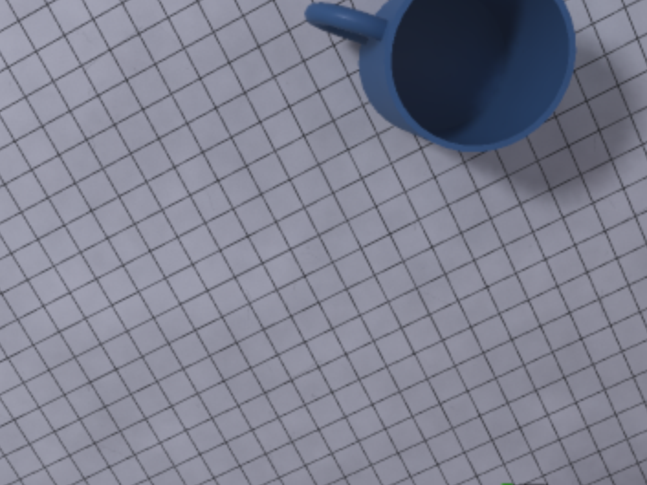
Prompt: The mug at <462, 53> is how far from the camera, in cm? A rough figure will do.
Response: 41 cm

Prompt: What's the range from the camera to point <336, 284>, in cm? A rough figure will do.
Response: 44 cm

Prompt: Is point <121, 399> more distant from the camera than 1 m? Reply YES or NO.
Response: NO

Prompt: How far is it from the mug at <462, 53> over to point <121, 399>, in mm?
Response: 292 mm

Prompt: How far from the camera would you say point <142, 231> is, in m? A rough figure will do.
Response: 0.42 m

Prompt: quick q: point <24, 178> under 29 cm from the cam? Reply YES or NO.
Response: NO

